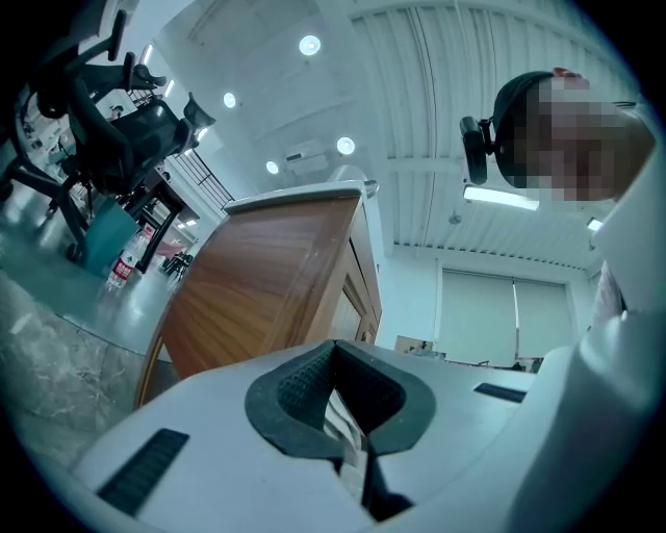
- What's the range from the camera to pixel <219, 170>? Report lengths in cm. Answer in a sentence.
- The depth of pixel <219, 170> is 535.1 cm.
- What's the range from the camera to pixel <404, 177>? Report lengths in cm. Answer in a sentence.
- The depth of pixel <404, 177> is 252.9 cm.
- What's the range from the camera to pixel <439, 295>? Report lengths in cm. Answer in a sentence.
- The depth of pixel <439, 295> is 313.4 cm.
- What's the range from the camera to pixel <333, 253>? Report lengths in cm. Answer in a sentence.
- The depth of pixel <333, 253> is 20.3 cm.
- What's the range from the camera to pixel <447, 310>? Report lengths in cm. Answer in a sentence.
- The depth of pixel <447, 310> is 302.5 cm.
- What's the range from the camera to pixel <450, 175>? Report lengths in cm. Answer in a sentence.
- The depth of pixel <450, 175> is 210.3 cm.
